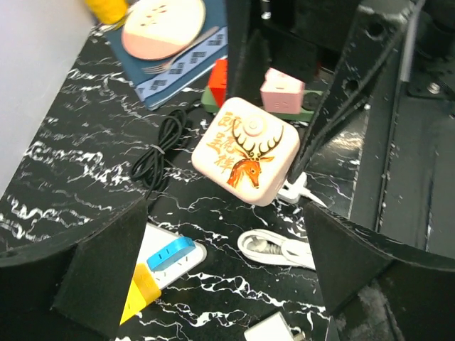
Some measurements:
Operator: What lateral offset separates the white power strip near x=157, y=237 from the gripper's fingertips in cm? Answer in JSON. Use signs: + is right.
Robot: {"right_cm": -11.2}
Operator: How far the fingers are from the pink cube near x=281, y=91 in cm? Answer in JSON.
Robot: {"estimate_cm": 31.7}
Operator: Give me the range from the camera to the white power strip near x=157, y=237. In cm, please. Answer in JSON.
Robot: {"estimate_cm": 44.1}
